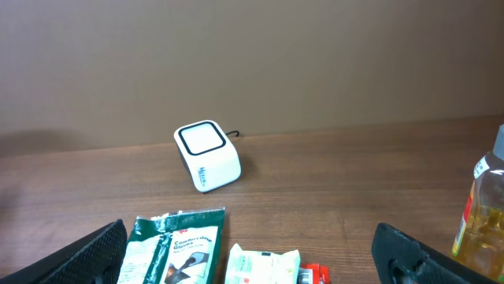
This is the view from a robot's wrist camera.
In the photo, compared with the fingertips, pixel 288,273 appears lower.
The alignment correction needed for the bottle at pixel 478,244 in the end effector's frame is 20.2 cm to the right and 10.5 cm down.
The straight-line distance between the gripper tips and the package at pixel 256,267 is 19.9 cm.
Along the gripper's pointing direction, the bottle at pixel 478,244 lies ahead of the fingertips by 9.6 cm.
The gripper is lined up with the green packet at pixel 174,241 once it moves 9.9 cm to the left and 18.5 cm down.
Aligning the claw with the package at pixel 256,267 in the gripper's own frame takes 0.7 cm to the right and 16.1 cm down.
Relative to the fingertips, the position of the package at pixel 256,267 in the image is lower.
